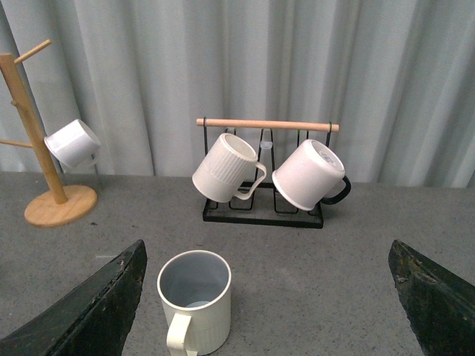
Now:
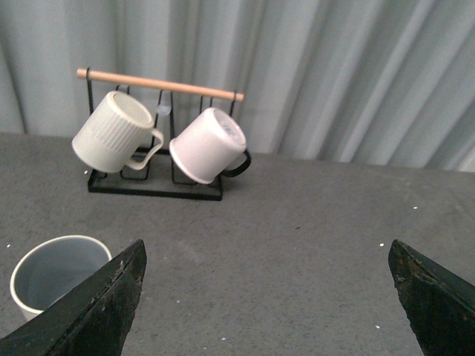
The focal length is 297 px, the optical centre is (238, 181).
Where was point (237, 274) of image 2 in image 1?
[344, 299]
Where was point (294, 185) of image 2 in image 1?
[399, 213]
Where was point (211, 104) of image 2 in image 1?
[307, 137]
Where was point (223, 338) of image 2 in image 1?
out of view
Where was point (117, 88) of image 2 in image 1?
[226, 131]
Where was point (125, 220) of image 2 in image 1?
[234, 245]
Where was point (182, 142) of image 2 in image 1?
[284, 172]
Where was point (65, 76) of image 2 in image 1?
[185, 126]
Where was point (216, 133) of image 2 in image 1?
[315, 161]
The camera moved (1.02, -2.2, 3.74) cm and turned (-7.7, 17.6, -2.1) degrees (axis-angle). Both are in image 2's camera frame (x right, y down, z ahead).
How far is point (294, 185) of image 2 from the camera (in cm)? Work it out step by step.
In image 1: (399, 213)
Lens distortion: small
Without the rotation = (399, 213) rotated by (7.7, -17.6, 2.1) degrees = (294, 175)
Shift in y = 175 - 185 = -10 px
Pixels from centre = 175 - 181 = -6 px
Depth = (focal length * move down - pixels from centre * move ahead) / shift = (297 * (-2.2) - (-6) * 3.74) / (-10) = (-653.4 - (-22.44)) / (-10) = -630.96 / (-10) = 63.1 cm
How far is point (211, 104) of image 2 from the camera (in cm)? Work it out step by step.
In image 1: (307, 137)
Lens distortion: small
Without the rotation = (307, 137) rotated by (7.7, -17.6, 2.1) degrees = (217, 97)
Shift in y = 97 - 104 = -7 px, too small to triangulate
Depth: about 50.9 cm
